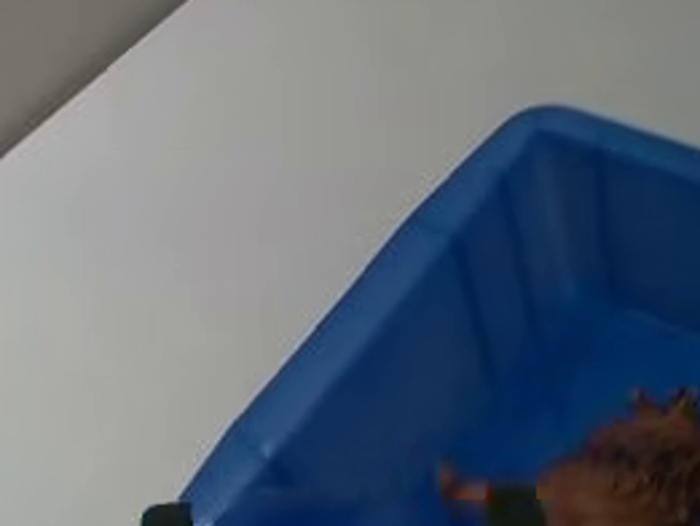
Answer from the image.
Seen from the camera, the box wall @ (685, 267) lies at a depth of 296 mm.
The z-distance from the camera to the point at (205, 358) is 365 mm.
Looking through the camera, the point at (626, 218) is about 297 mm away.
